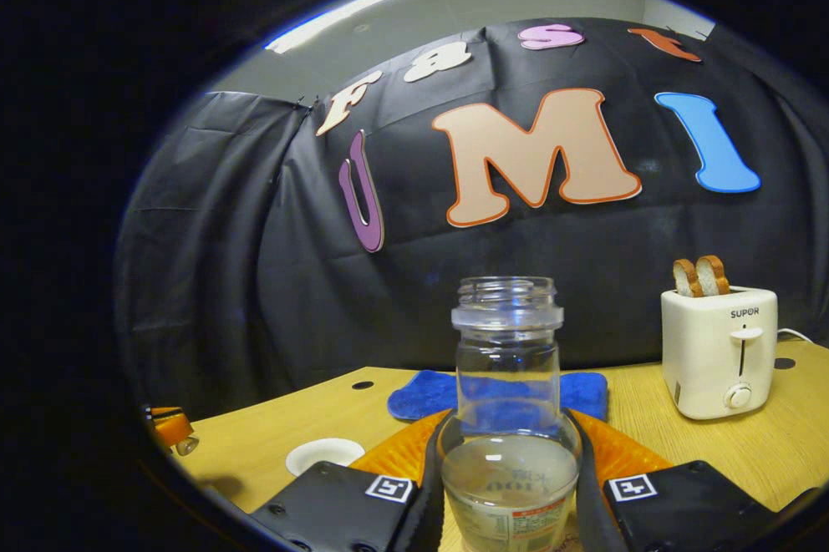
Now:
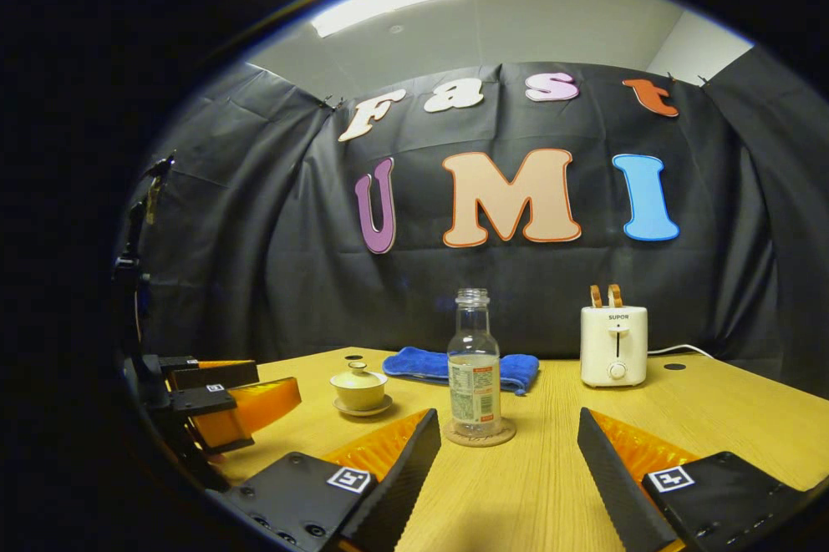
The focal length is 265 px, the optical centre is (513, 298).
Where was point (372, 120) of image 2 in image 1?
[349, 106]
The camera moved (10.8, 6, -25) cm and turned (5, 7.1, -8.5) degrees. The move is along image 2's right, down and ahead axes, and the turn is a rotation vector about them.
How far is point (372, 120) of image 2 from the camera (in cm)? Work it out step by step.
Match in image 1: (349, 106)
Lens distortion: too large to triangulate
Depth ~ 80.0 cm
